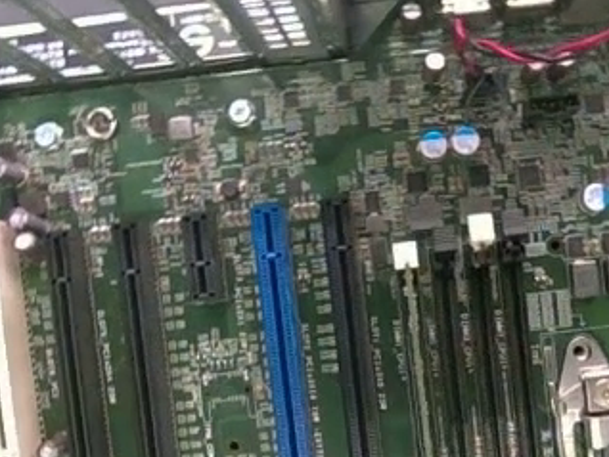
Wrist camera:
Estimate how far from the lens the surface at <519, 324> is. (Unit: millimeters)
214 mm
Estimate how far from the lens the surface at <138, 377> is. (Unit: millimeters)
224 mm
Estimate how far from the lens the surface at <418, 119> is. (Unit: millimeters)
227 mm
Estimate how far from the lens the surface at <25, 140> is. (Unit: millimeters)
244 mm
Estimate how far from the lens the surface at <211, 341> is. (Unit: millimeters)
231 mm
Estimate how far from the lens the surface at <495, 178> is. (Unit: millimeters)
222 mm
